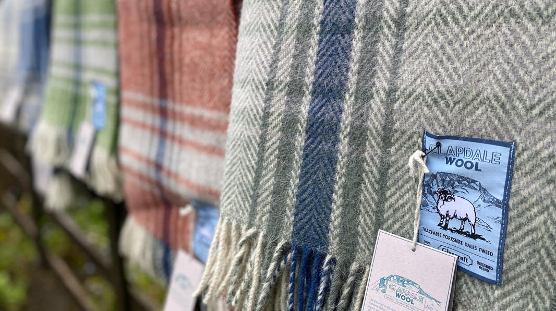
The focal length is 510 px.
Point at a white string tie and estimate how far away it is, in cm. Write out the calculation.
Location: (420, 174)
Endpoints: (414, 250), (419, 150)
Span in the image = sqrt((419 - 414)^2 + (250 - 150)^2) = 100 px
Physical span: about 6.2 cm
Distance from the camera = focal length * physical span / span in the image = 510 * 6.2 / 100 = 31.6 cm
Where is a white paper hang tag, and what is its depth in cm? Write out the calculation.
Location: (82, 150)
Endpoints: (75, 176), (88, 122)
Span in the image = sqrt((88 - 75)^2 + (176 - 122)^2) = 56 px
Physical span: about 8.0 cm
Distance from the camera = focal length * physical span / span in the image = 510 * 8.0 / 56 = 72.9 cm
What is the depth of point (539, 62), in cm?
28.5
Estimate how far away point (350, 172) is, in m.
0.35
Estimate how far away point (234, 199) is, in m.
0.41
